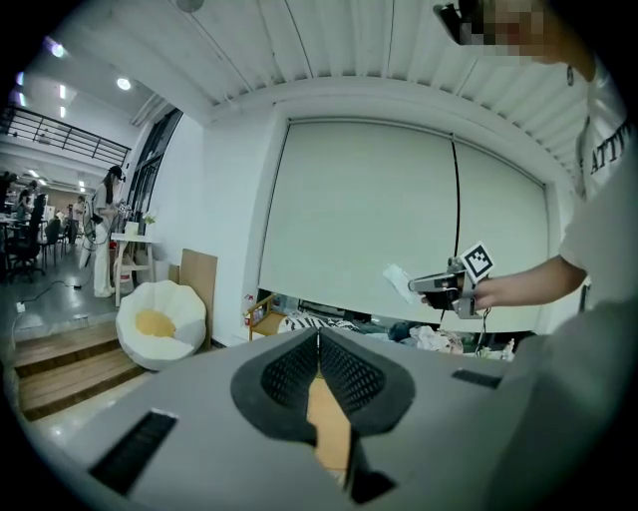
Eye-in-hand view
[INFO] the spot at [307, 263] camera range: 1.34 m
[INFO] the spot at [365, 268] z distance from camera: 1.23 m
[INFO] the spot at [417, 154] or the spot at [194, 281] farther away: the spot at [194, 281]
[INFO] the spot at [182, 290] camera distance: 1.23 m
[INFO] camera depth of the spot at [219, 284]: 1.30 m
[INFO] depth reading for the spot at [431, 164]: 1.09 m
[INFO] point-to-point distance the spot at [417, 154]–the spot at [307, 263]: 1.47 m
